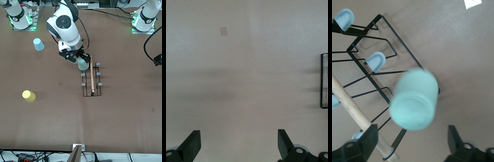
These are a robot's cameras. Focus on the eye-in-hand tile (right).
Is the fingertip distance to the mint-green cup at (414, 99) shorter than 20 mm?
no
